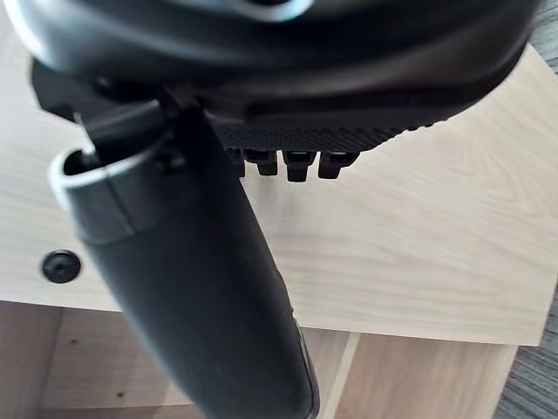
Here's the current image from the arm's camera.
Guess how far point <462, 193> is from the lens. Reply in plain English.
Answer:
Looking through the camera, point <462, 193> is about 12.8 inches away.
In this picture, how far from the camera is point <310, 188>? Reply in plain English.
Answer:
The image puts point <310, 188> at a depth of 9.5 inches.
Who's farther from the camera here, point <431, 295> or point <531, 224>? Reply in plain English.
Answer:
From the camera's viewpoint, the farther of point <431, 295> and point <531, 224> is point <531, 224>.
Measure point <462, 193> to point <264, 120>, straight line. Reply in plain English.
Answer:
In the real scene, point <462, 193> and point <264, 120> are separated by 13.6 inches, point to point.
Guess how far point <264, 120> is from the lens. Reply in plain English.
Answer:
The distance from the camera to point <264, 120> is 2.5 inches.
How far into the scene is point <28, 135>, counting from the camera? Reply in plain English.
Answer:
Point <28, 135> has a depth from the camera of 6.4 inches.
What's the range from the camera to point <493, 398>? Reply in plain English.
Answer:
Point <493, 398> sits 20.7 inches from the camera.
